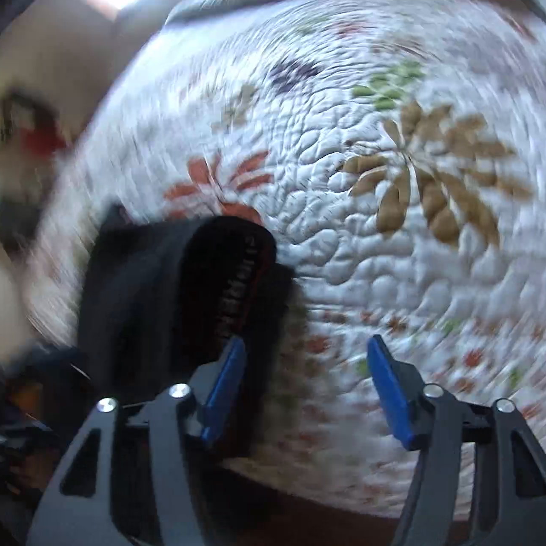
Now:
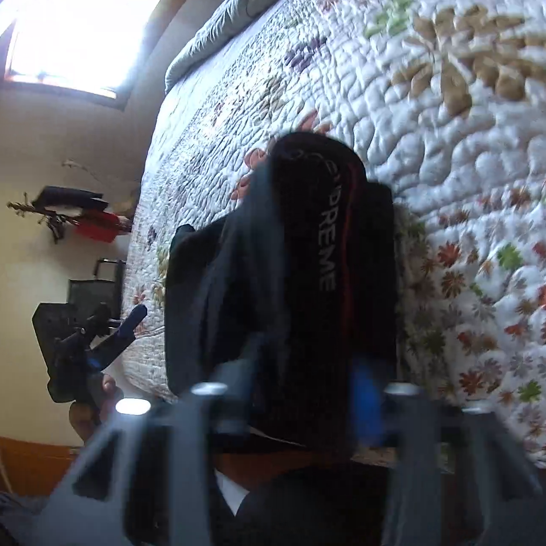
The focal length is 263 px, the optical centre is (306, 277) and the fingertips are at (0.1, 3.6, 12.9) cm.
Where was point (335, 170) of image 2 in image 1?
[252, 243]
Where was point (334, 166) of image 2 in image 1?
[252, 240]
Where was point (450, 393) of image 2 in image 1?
[290, 440]
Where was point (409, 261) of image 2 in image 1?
[284, 333]
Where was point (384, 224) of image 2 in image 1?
[278, 293]
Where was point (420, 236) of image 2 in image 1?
[302, 319]
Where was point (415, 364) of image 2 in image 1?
[269, 411]
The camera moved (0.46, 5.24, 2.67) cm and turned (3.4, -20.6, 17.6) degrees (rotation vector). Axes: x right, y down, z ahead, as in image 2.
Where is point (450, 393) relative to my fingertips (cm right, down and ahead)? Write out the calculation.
In image 1: (290, 440)
Lens distortion: too large to triangulate
Estimated depth ~ 11.3 cm
Right of the camera ~ 7.6 cm
Down from the camera ~ 6.1 cm
Offset = (right, down, depth) - fingertips = (7.6, 6.1, 11.3) - (0.1, 3.6, 12.9) = (7.5, 2.5, -1.6) cm
Between the fingers? no
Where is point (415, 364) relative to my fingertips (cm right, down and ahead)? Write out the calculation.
In image 1: (269, 411)
Lens distortion: too large to triangulate
Estimated depth ~ 12.7 cm
Right of the camera ~ 5.9 cm
Down from the camera ~ 4.7 cm
Offset = (right, down, depth) - fingertips = (5.9, 4.7, 12.7) - (0.1, 3.6, 12.9) = (5.8, 1.1, -0.2) cm
Between the fingers? no
